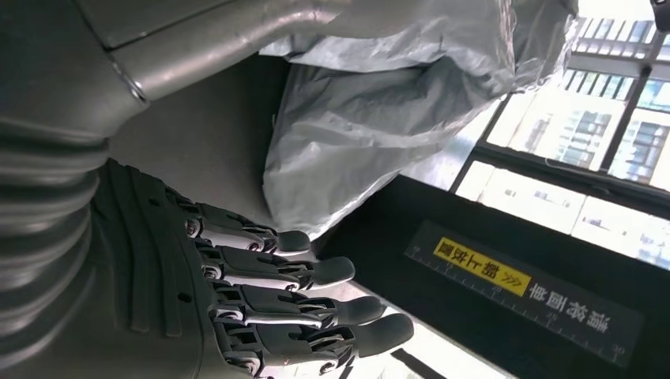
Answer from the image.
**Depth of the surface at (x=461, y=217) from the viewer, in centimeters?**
32.9 cm or so.

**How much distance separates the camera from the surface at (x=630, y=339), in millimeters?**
I'd say 251 mm.

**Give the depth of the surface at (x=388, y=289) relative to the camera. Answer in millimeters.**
Looks like 325 mm.

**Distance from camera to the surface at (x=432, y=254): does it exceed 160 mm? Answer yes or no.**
Yes.

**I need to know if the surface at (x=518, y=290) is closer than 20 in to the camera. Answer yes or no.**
Yes.

